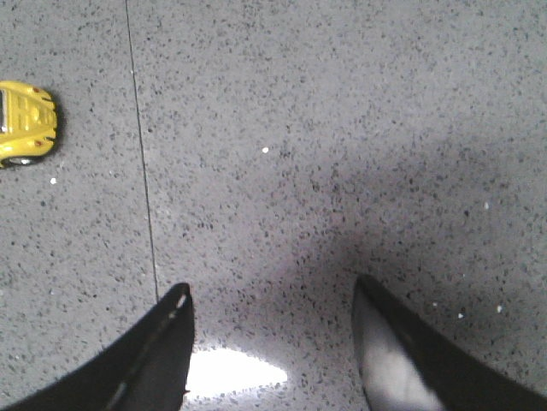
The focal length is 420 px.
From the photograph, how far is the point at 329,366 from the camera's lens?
0.726ft

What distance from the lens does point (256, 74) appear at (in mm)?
258

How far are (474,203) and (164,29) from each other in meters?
0.214

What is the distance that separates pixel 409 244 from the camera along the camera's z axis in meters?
0.230

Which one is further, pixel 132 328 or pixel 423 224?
pixel 423 224

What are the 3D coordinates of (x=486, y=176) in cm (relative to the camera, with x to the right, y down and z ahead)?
(11.9, -1.0, 23.4)

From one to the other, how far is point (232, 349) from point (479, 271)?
5.42 inches

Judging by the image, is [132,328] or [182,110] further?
[182,110]

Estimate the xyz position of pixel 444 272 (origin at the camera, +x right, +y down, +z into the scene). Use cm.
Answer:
(9.2, 4.1, 22.6)

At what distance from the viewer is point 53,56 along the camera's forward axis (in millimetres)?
273

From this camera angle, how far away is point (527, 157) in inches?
9.23

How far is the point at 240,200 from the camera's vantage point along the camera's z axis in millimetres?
243

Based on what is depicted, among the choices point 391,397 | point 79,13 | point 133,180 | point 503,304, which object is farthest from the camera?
point 79,13

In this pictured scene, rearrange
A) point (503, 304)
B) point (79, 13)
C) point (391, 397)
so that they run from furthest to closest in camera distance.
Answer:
point (79, 13), point (503, 304), point (391, 397)

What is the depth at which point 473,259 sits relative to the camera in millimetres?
226

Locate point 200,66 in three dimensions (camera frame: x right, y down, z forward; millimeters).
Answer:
(-44, -80, 262)

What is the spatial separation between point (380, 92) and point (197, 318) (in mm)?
167

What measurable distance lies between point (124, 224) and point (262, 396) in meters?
0.122

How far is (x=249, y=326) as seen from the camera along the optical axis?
229mm

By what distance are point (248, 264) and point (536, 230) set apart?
0.510 feet

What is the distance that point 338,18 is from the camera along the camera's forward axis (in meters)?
0.261

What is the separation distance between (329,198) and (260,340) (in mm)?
86
